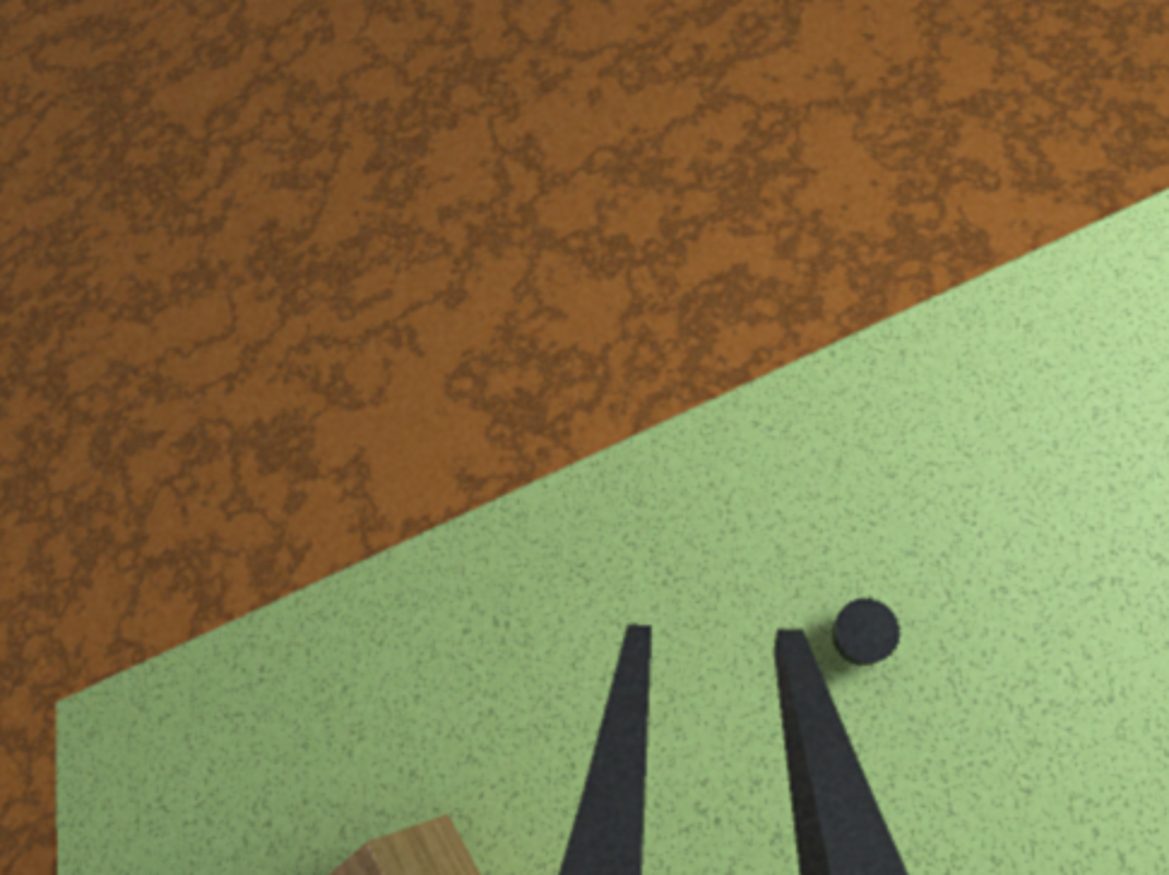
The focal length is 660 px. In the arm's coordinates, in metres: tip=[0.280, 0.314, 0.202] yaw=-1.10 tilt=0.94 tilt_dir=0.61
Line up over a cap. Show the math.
Cap: at (864, 631)
Spot straight below the gripper: (756, 667)
Offset right in the picture ~ 0.041 m
Offset up in the picture ~ 0.013 m
Picture right, in the arm's axes = (cos(yaw), sin(yaw)) = (cos(-1.10), sin(-1.10)) = (0.454, -0.891)
Picture up, in the arm's axes = (-sin(yaw), cos(yaw)) = (0.891, 0.454)
Move = offset right * picture right + offset up * picture up = 0.041 * (0.454, -0.891) + 0.013 * (0.891, 0.454) = (0.030, -0.031) m
Goal = tip + move = (0.280, 0.314) + (0.030, -0.031) = (0.310, 0.283) m
Length of the move = sqrt(0.030**2 + (-0.031)**2) = 0.043 m
Lined up before moving (within 0.02 m)? 0.043 >= 0.02, so no
